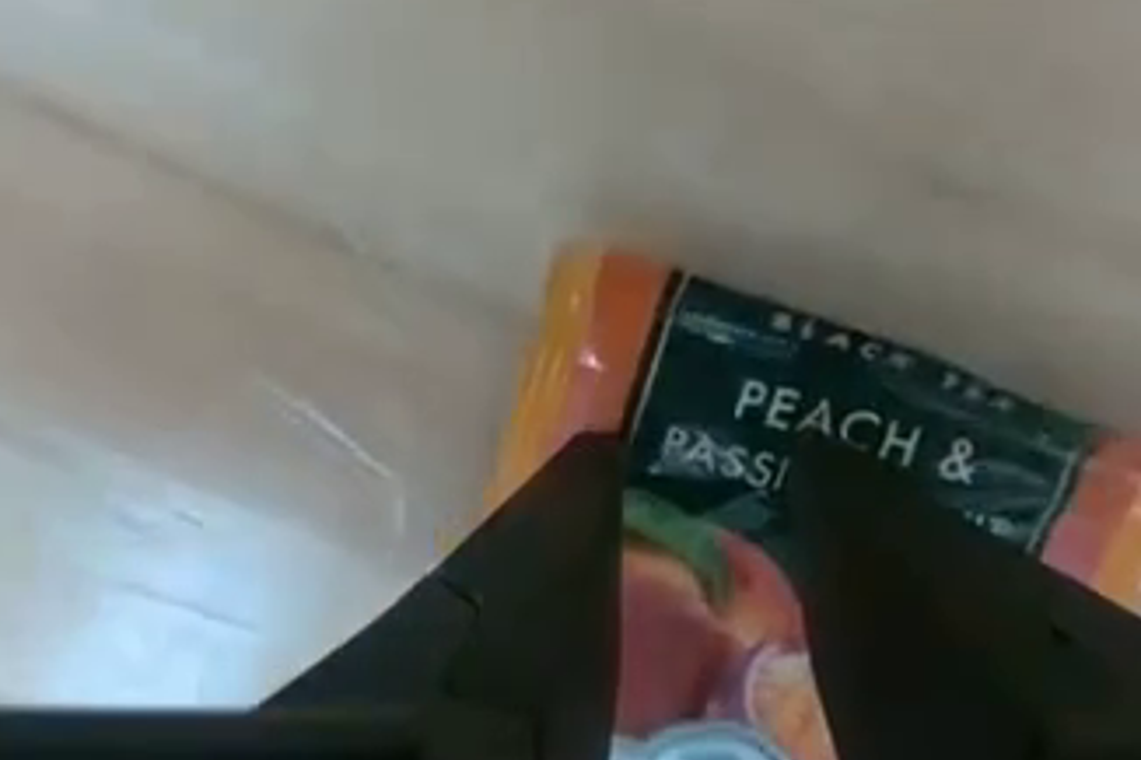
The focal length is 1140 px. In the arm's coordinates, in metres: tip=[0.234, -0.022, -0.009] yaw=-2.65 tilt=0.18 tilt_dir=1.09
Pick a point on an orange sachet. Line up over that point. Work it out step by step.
Orange sachet: pixel (677, 635)
Spot straight below the gripper: (710, 471)
Gap right in the image ≈ -0.003 m
Gap up in the image ≈ -0.016 m
Image right, in the arm's axes = (cos(yaw), sin(yaw)) = (cos(-2.65), sin(-2.65)) = (-0.882, -0.472)
Image up, in the arm's axes = (-sin(yaw), cos(yaw)) = (0.472, -0.882)
Move = gap right × image right + gap up × image up = -0.003 × (-0.882, -0.472) + (-0.016) × (0.472, -0.882) = (-0.005, 0.016) m
Target = tip + move = (0.234, -0.022) + (-0.005, 0.016) = (0.229, -0.006) m
Length of the move = √((-0.005)² + 0.016²) = 0.017 m
Lined up before the move (within 0.02 m)? 0.017 < 0.02, so yes
